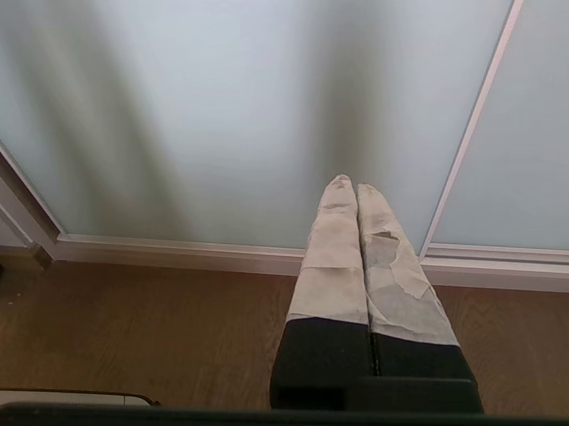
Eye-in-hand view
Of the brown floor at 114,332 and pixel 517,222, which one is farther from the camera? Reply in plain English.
I think the brown floor at 114,332.

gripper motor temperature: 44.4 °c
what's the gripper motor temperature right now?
44.4 °c

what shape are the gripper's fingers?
they're long and taper toward rounded tips.

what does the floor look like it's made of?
brown wood or wood-look flooring

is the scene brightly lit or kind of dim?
kind of dim

